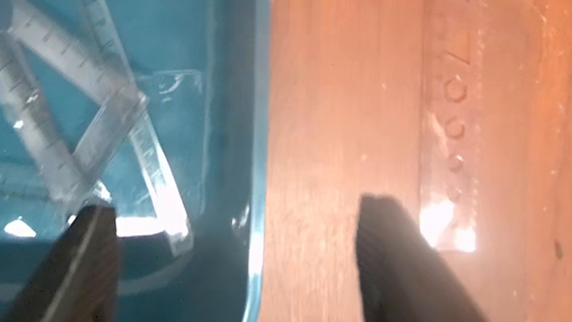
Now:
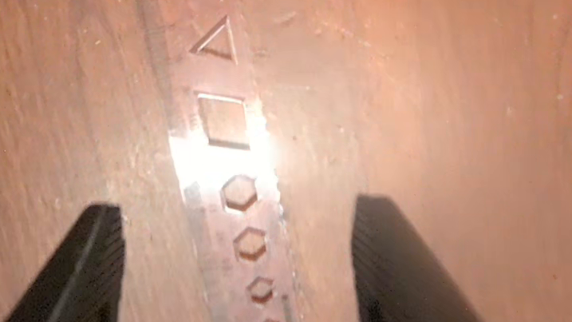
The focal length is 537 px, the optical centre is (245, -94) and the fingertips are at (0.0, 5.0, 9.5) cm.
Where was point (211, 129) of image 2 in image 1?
[448, 44]
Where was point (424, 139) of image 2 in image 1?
[567, 91]
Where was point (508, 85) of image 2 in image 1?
out of view
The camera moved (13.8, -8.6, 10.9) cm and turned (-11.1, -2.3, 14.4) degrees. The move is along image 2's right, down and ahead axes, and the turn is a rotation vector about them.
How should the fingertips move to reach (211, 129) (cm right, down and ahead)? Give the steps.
In image 1: (448, 44)
Lens distortion: small
With the camera's turn undone = (448, 44) rotated by (11.1, 2.3, -14.4) degrees = (483, -117)
Parallax in x = 483 - 211 = 272 px
Pixels from centre = 483 - 245 = 238 px
Depth = (focal length × move right - pixels from centre × move ahead) / parallax = (537 × 13.8 - 238 × 10.9) / 272 = (7410.6 - 2594.2) / 272 = 4816.4 / 272 = 17.7 cm
Right of the camera ≈ -1.1 cm
Down from the camera ≈ 6.9 cm
Offset = (right, down, depth) - fingertips = (-1.1, 6.9, 17.7) - (0.0, 5.0, 9.5) = (-1.1, 1.9, 8.2) cm
Between the fingers? no
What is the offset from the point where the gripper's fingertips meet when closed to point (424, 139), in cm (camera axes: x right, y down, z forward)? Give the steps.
In image 1: (567, 91)
Lens distortion: small
With the camera's turn undone = (567, 91) rotated by (11.1, 2.3, -14.4) degrees = (609, -101)
Parallax in y = -101 - 139 = -240 px
Pixels from centre = -101 - (-94) = -7 px
Depth = (focal length × move down - pixels from centre × move ahead) / parallax = (537 × (-8.6) - (-7) × 10.9) / (-240) = (-4618.2 - (-76.3)) / (-240) = -4541.9 / (-240) = 18.9 cm
Right of the camera ≈ 6.3 cm
Down from the camera ≈ 7.7 cm
Offset = (right, down, depth) - fingertips = (6.3, 7.7, 18.9) - (0.0, 5.0, 9.5) = (6.3, 2.7, 9.4) cm
Between the fingers? no
